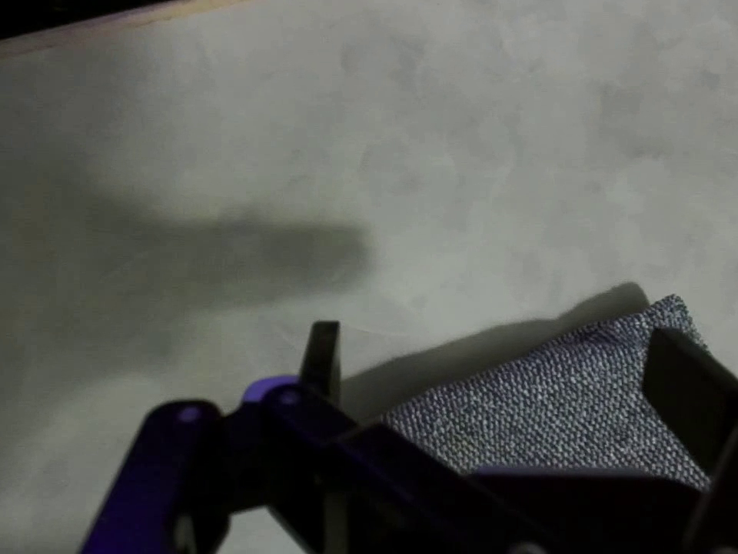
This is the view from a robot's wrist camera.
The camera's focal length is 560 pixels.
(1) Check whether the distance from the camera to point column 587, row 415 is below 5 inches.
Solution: no
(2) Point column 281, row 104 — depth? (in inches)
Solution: The depth is 11.5 inches.
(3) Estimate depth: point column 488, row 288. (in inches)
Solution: Somewhere near 11.9 inches.
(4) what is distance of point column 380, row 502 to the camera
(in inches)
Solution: I'd estimate 3.3 inches.
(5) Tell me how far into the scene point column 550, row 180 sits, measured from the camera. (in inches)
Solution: Its depth is about 12.3 inches.
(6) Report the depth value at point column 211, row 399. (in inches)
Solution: 10.9 inches, roughly.
